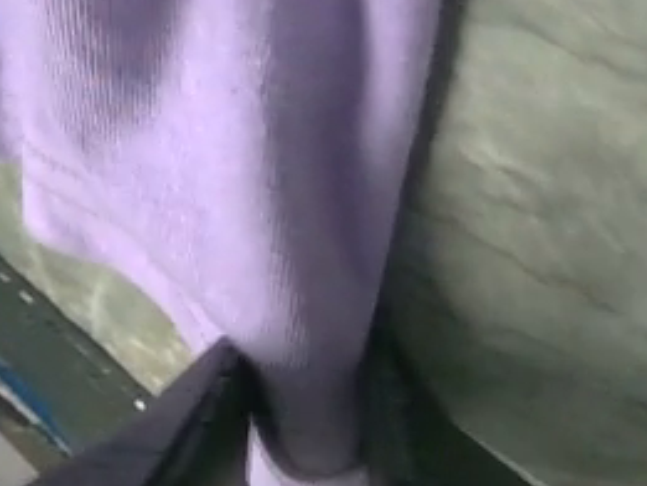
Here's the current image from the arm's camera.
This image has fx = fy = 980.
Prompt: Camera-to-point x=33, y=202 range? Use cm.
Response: 18.1 cm

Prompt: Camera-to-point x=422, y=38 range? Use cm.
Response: 10.5 cm

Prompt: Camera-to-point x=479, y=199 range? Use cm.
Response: 11.7 cm

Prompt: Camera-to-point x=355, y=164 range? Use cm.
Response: 12.0 cm

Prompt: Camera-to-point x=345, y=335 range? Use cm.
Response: 13.4 cm

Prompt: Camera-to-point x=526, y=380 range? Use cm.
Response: 12.9 cm

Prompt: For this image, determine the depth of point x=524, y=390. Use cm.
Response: 13.1 cm

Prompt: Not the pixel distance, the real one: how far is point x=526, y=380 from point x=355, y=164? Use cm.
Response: 3.7 cm

